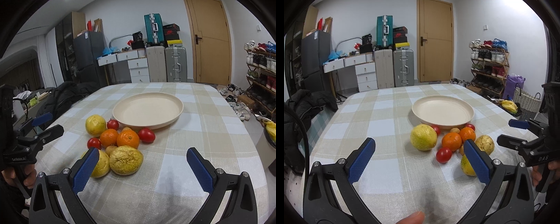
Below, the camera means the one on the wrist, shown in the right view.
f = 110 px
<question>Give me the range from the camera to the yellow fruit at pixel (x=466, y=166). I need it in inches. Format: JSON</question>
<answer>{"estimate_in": 5.5}</answer>
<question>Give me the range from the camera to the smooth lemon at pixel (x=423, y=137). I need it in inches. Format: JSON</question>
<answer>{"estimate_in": 7.3}</answer>
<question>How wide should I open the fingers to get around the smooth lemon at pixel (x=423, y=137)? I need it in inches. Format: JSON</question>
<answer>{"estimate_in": 2.0}</answer>
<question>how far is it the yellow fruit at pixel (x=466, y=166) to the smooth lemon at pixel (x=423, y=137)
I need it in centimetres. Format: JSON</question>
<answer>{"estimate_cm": 9.3}</answer>
